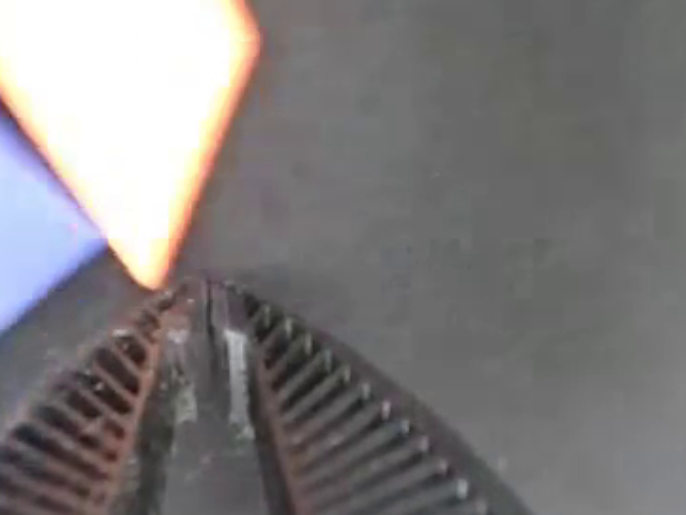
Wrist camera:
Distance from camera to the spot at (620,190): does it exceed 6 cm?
Yes
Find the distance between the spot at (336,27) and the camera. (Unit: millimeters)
115 mm
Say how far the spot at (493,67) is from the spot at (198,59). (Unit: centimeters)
4.5 cm
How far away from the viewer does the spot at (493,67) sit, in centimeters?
12.8 cm
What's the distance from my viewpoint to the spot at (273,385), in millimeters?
109 mm
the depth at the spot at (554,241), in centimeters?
14.9 cm
